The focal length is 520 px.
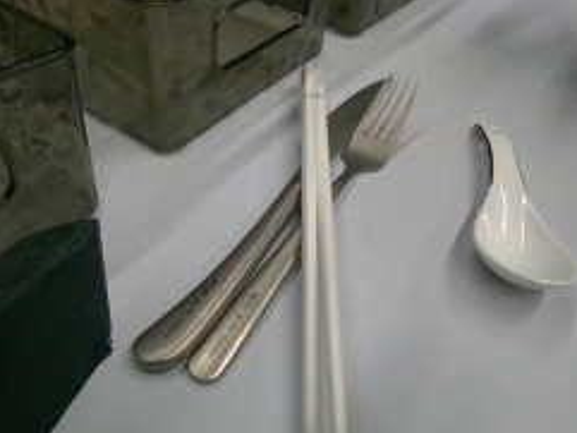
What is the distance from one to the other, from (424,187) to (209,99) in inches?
4.57

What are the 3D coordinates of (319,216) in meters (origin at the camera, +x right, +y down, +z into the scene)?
(0.014, 0.000, 0.233)

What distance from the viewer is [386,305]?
208 millimetres

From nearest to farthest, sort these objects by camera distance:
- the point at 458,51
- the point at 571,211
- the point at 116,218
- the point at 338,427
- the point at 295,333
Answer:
the point at 338,427 → the point at 295,333 → the point at 116,218 → the point at 571,211 → the point at 458,51

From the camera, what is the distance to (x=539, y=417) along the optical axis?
180mm

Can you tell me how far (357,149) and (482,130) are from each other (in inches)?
2.96

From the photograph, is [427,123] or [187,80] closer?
[187,80]

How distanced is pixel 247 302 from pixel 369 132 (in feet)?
0.42

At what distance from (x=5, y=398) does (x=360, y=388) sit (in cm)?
13.7

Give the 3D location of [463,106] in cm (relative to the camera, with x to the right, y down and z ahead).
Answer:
(10.8, -6.8, 31.4)

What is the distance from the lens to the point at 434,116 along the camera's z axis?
0.998ft

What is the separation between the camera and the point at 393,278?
0.22 m

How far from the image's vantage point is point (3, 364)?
0.07m

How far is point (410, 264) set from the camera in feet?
0.73

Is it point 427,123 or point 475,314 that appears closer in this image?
point 475,314

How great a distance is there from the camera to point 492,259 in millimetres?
213

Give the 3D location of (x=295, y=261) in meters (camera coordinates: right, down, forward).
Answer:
(0.003, 0.019, 0.219)

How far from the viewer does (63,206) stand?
210 mm

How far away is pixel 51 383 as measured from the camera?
0.08 metres

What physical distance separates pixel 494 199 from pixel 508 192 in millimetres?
11

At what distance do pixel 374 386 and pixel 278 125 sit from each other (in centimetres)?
15.1

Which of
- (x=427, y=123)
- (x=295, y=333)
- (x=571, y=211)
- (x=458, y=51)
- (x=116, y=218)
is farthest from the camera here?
(x=458, y=51)

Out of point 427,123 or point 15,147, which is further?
point 427,123
